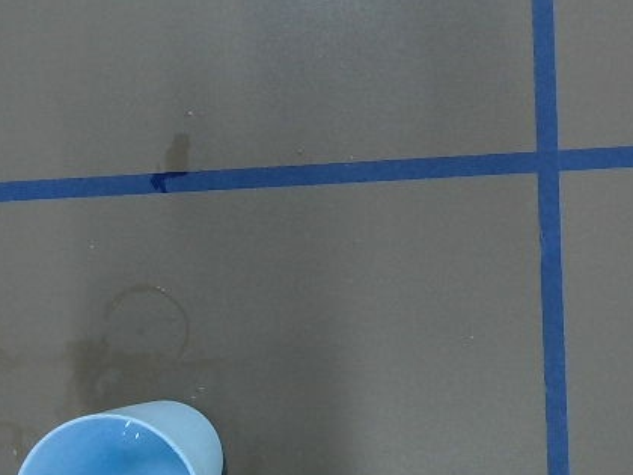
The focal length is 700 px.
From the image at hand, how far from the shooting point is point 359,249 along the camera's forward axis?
0.337 m

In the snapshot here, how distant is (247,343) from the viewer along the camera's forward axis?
339 mm

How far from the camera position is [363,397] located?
33.5 cm

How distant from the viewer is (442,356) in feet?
1.091

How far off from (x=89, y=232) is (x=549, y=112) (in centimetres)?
23.0

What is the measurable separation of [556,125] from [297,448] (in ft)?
0.650

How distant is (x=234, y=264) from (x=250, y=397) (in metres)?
0.066

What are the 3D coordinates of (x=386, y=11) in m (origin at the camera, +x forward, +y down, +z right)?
(0.339, -0.108, 0.033)

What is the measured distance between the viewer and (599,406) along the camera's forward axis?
0.327m

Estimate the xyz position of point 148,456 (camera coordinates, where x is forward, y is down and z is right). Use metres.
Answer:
(0.340, 0.109, -0.084)

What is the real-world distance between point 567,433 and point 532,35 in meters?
0.189

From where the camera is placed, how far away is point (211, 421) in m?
0.340

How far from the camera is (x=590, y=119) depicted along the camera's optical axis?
0.331m

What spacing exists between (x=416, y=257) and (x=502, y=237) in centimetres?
4.1

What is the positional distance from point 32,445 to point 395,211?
8.59 inches

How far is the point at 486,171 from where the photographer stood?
333 mm

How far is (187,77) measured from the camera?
13.59 inches

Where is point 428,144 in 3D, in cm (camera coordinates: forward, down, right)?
(33.6, -4.4, 5.4)
